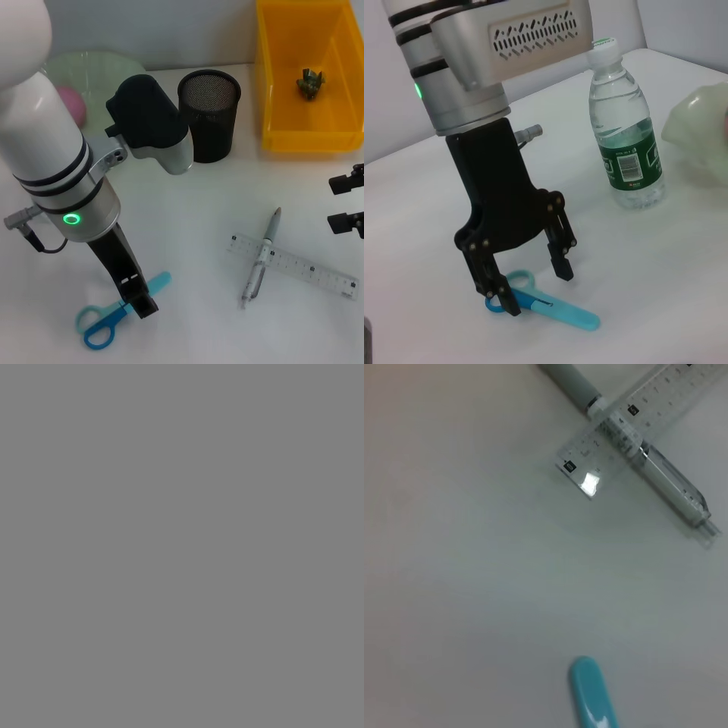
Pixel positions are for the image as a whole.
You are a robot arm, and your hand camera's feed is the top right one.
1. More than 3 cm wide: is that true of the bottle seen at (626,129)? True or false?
true
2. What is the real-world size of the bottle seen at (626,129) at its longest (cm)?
18 cm
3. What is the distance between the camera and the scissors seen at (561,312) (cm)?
40 cm
